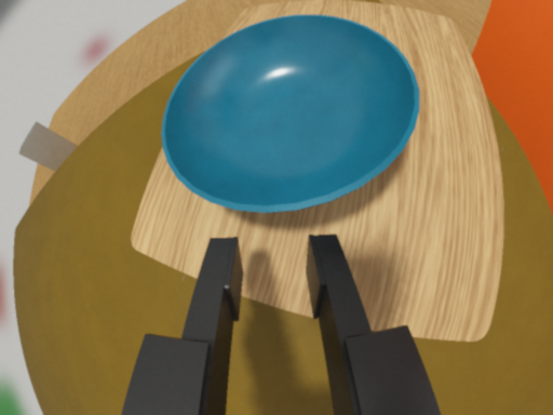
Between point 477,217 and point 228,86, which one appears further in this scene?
point 228,86

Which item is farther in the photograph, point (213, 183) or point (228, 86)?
point (228, 86)

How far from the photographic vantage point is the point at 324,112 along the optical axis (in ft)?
0.512

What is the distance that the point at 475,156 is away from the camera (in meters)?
0.121

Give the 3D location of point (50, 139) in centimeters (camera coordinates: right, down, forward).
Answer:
(-228.5, -68.2, 141.4)

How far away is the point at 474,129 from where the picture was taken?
0.125m

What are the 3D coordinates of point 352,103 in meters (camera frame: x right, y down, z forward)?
(0.056, -0.077, 0.149)

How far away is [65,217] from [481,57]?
861mm

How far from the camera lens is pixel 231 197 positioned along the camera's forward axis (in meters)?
0.122

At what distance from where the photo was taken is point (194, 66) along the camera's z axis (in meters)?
0.148

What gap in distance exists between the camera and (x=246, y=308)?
13.7 cm

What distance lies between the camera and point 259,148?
0.529 feet

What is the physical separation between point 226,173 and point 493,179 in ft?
0.641

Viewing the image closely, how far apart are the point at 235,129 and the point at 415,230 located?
148 millimetres

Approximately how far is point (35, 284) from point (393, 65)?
22.86 inches

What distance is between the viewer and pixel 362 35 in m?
0.123

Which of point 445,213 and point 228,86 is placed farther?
point 228,86
